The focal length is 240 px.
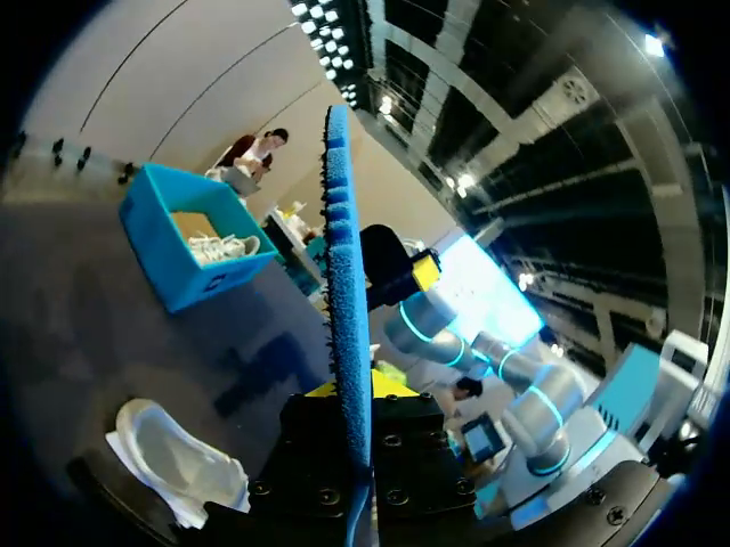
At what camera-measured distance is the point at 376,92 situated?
531.2 centimetres

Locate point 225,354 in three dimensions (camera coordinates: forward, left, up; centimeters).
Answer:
(43.0, 28.8, -15.8)

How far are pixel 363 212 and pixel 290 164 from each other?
993mm

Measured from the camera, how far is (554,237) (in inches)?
163.31

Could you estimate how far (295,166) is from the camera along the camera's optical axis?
7.962 ft

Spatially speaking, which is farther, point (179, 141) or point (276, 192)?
point (276, 192)

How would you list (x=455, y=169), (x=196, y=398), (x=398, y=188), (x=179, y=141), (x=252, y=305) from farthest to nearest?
1. (x=455, y=169)
2. (x=398, y=188)
3. (x=179, y=141)
4. (x=252, y=305)
5. (x=196, y=398)

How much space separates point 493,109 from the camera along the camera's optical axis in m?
3.225

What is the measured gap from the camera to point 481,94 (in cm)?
310.9

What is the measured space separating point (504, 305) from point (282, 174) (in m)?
2.565

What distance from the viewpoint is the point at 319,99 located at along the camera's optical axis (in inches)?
75.52

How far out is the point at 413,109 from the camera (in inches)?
196.60

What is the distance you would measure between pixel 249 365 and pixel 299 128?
2.415m

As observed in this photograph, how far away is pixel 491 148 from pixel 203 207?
536.9cm

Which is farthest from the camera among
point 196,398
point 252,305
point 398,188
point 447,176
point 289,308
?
point 447,176

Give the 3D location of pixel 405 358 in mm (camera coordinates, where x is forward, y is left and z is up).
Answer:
(2209, -410, -759)

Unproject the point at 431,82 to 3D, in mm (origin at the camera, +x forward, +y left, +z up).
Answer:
(3789, -1499, 4286)

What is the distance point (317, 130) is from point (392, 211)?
1.218m

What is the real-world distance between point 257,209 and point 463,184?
17.399 feet

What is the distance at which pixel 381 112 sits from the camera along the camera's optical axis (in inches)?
224.51

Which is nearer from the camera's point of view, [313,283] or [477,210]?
[313,283]

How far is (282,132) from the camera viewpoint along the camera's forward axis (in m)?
1.797

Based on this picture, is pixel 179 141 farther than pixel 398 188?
No
